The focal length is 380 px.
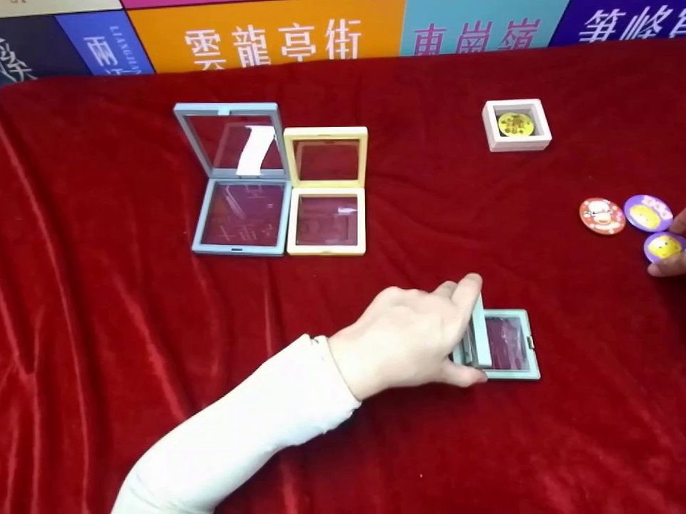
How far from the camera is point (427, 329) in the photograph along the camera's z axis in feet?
0.966

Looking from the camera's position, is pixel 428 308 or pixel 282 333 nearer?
pixel 428 308

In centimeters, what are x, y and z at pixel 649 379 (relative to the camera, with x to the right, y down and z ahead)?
(29.6, 11.8, 38.0)

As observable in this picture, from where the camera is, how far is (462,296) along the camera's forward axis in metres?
0.322

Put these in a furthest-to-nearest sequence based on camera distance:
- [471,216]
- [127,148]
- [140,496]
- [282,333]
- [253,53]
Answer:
[253,53] → [127,148] → [471,216] → [282,333] → [140,496]

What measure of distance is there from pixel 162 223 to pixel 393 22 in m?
0.428

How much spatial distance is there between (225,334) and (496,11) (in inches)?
22.52

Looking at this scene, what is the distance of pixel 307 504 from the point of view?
0.330 meters

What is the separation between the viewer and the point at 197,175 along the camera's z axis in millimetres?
489

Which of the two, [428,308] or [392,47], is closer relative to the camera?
[428,308]

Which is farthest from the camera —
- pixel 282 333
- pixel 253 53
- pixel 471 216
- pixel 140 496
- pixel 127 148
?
pixel 253 53

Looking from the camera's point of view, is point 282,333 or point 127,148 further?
point 127,148

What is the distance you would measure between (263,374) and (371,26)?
0.512 metres

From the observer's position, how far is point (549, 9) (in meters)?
0.552

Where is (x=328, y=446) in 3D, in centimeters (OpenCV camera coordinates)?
(-1.4, 17.8, 35.1)

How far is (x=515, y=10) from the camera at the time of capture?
552 mm

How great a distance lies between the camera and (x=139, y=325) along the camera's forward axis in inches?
15.84

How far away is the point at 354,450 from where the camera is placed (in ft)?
1.148

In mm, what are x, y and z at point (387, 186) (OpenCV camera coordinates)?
(55, -88, 478)

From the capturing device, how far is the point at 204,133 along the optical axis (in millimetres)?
518

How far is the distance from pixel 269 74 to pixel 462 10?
0.949ft

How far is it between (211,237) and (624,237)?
0.476 m

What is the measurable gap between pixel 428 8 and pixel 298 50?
19.3 centimetres
